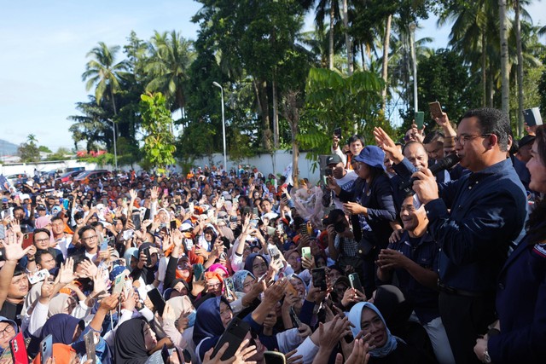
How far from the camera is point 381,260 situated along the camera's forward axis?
3.52 m

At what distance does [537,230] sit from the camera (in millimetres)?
2049

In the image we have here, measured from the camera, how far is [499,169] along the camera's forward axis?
2.69 metres

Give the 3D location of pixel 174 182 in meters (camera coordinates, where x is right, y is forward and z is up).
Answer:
(-4.98, 23.80, -0.04)

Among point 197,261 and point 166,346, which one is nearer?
point 166,346

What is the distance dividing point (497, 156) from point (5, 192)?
20256mm

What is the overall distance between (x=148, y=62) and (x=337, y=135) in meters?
50.7

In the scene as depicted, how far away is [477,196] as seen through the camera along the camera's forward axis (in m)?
2.68

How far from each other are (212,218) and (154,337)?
569 cm

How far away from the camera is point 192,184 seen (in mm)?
22641

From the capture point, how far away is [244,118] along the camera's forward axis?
39.5m

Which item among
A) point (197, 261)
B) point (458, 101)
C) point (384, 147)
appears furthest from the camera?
point (458, 101)

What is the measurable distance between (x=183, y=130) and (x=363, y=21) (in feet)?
76.9

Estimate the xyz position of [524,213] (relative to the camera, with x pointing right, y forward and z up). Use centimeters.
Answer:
(138, 258, -17)

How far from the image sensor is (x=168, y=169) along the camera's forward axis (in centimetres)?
3581

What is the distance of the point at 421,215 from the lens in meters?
3.54

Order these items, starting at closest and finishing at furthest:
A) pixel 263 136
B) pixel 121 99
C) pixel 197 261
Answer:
pixel 197 261 → pixel 263 136 → pixel 121 99

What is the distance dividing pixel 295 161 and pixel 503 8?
1330cm

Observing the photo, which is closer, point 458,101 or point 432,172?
point 432,172

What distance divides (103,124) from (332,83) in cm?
5436

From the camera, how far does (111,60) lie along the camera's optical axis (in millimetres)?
61000

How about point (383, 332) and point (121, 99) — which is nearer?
point (383, 332)

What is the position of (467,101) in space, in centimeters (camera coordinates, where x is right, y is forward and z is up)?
(1177, 2844, 489)
